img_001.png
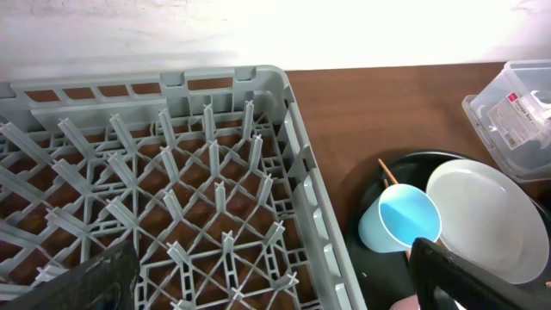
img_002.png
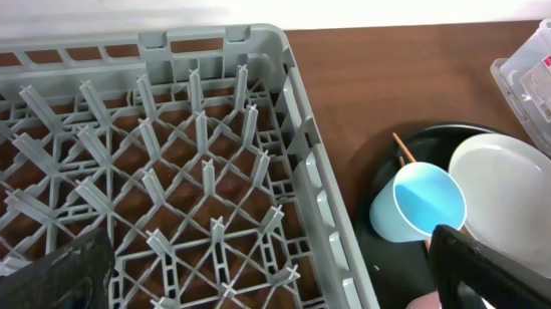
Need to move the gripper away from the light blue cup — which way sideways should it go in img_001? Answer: left
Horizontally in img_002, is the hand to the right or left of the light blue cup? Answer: left
